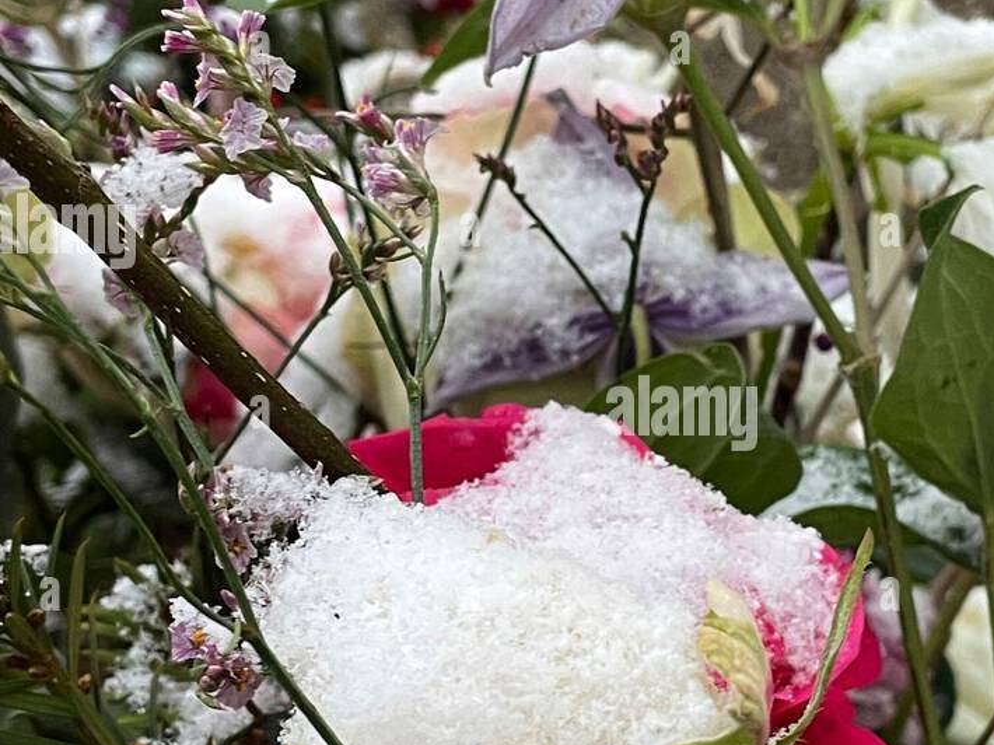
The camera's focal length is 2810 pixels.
> Could you estimate how far the point at (961, 448) is from the camera? [inches] Number only.
14.1
> Based on this photo, what's the distance between the clump of snow at (531, 623) and the point at (690, 397)? [inches] Number only.
3.3
> Depth of the point at (690, 397) from the viewer? [inches] Number only.
14.2
> Distance, the point at (653, 493) to the point at (961, 448)? [inches] Number only.
2.3
> does the clump of snow at (531, 623) sit further than 20in away from the lens
(Y/N)
N
> the camera and the point at (653, 493) less than 30in apart? (Y/N)
Y
> Does the point at (711, 685) fall at a range of less than 7in from the camera? (Y/N)
N
